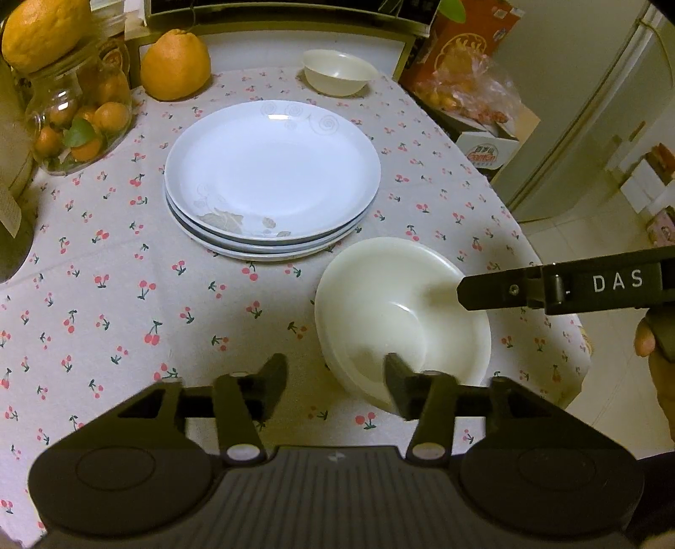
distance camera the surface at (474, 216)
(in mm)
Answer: 319 mm
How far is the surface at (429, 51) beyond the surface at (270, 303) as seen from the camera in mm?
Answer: 333 mm
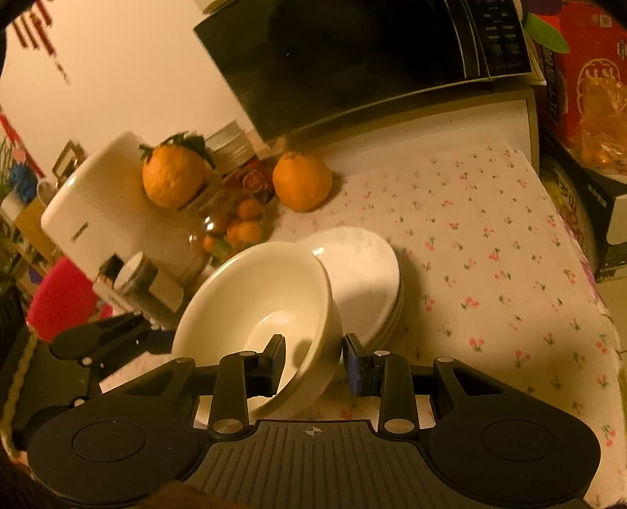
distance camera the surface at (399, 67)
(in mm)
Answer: 308 mm
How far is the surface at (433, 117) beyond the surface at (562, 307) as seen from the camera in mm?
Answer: 204 mm
